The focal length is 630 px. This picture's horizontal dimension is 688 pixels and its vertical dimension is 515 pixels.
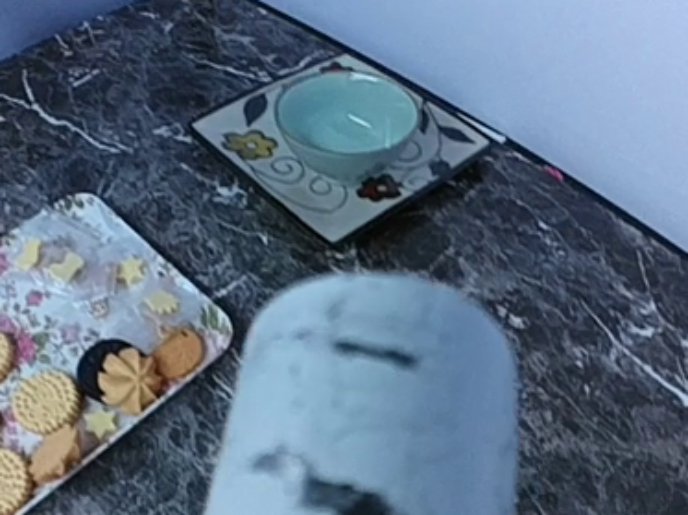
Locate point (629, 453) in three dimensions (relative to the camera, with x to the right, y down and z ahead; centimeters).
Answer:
(19.6, 13.6, 39.1)

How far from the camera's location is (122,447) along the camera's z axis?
0.380 metres

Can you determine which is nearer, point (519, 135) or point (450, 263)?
point (450, 263)

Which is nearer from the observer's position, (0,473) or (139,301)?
(0,473)

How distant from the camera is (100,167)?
0.556 m

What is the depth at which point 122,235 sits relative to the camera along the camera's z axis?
1.595ft

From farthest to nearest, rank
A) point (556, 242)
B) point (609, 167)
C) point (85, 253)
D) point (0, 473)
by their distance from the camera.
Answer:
point (609, 167) → point (556, 242) → point (85, 253) → point (0, 473)

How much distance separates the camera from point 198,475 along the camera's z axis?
1.224 ft

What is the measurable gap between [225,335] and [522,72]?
0.377 meters

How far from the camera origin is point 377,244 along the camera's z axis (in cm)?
50.8

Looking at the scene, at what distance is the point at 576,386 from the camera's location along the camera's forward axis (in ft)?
1.398

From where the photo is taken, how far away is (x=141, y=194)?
1.747 ft

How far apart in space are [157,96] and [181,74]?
0.046 meters

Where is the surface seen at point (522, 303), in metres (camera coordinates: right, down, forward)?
(0.138, 0.036, 0.475)

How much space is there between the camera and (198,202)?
0.530m

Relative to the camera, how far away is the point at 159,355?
414 millimetres

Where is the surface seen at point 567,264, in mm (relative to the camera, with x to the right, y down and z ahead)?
(185, 7, 502)

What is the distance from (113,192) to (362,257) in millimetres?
229

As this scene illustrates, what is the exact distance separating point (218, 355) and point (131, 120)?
0.304 m

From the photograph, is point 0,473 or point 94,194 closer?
point 0,473

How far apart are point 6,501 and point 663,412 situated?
0.449 metres

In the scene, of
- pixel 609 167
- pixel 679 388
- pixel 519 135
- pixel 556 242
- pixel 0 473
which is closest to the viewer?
pixel 0 473

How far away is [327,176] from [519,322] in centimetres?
19.3
